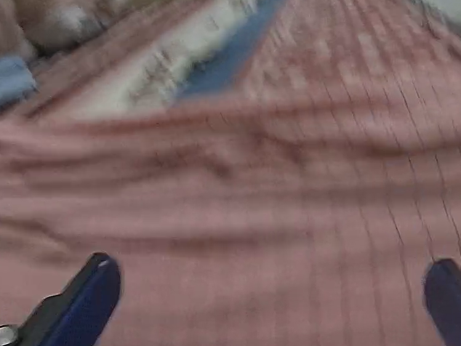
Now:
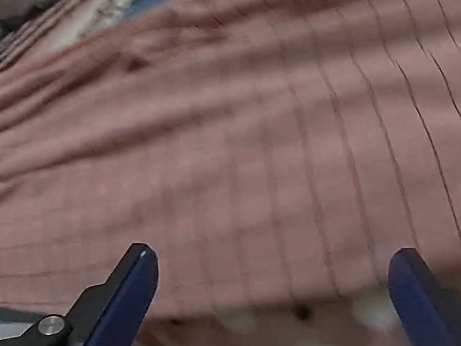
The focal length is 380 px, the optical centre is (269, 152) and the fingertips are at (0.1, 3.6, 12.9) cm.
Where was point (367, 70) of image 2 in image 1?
[428, 220]
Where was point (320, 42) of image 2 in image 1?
[392, 186]
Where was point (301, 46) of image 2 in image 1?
[376, 187]
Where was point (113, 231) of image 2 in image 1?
[196, 323]
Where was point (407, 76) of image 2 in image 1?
[458, 231]
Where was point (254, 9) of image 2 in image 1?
[336, 142]
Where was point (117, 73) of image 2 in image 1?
[200, 172]
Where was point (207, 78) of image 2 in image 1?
[292, 202]
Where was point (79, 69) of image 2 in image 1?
[157, 155]
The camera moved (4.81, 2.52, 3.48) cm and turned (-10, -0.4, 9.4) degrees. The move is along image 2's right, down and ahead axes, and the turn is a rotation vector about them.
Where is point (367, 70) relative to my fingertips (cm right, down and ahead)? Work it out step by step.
Match in image 1: (428, 220)
Lens distortion: too large to triangulate
Depth ≈ 16.8 cm
Right of the camera ≈ 4.5 cm
Down from the camera ≈ -3.8 cm
Offset = (right, down, depth) - fingertips = (4.5, -3.8, 16.8) - (0.1, 3.6, 12.9) = (4.4, -7.4, 3.9) cm
Is that point where the fingertips would close? no
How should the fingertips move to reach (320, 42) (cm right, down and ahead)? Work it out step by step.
Match in image 1: (392, 186)
Lens distortion: small
Corrected for the turn = (392, 186) rotated by (10, 0.4, -9.4) degrees = (394, 99)
Shift in x = 394 - 320 = 74 px
Pixels from centre = 394 - 269 = 125 px
Depth = (focal length * move right - pixels from centre * move ahead) / shift = (380 * 4.81 - 125 * 3.48) / 74 = (1827.8 - 435) / 74 = 1392.8 / 74 = 18.8 cm
Right of the camera ≈ 2.7 cm
Down from the camera ≈ -5.7 cm
Offset = (right, down, depth) - fingertips = (2.7, -5.7, 18.8) - (0.1, 3.6, 12.9) = (2.6, -9.3, 5.9) cm
Is that point where the fingertips would close? no
